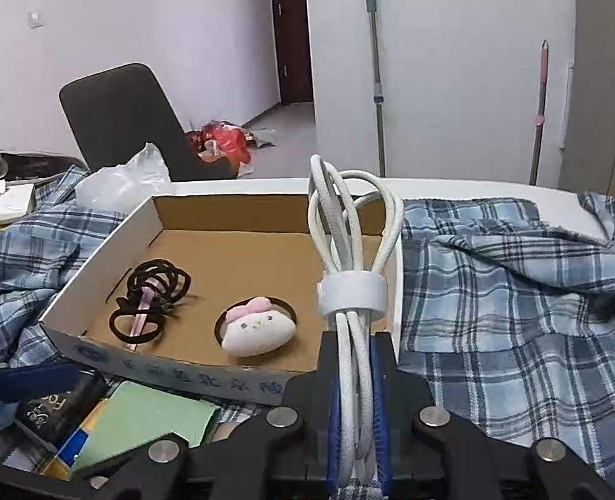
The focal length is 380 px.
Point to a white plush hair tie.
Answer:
[257,330]

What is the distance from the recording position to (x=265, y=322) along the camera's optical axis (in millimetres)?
230

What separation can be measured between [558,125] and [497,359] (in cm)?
127.9

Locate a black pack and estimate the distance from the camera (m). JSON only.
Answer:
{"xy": [52, 410], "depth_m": 0.183}

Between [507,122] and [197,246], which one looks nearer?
[197,246]

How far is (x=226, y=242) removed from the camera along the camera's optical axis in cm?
35.0

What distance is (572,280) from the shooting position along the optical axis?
228 millimetres

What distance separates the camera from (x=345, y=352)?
0.10 m

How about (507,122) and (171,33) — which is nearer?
(507,122)

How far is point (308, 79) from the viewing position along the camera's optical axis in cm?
382.2

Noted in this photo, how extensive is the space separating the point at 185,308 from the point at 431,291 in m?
0.19

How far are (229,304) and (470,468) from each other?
24.1cm

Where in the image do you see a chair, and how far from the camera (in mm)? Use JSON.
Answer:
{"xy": [120, 116], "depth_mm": 896}

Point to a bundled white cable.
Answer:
[350, 258]

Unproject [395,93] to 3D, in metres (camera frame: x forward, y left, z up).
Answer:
(1.240, -0.299, 0.551)

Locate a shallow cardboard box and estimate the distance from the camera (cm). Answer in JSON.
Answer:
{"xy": [114, 265], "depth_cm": 30.5}

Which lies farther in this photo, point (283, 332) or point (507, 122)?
point (507, 122)

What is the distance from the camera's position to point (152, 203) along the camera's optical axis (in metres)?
0.36

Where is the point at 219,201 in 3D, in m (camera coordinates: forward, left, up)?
(0.349, 0.082, 0.045)

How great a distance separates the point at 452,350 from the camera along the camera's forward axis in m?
0.23

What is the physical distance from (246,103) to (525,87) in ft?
9.13

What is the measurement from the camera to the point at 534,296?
25.4 cm

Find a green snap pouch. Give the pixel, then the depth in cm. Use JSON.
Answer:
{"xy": [139, 426], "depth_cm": 16.9}
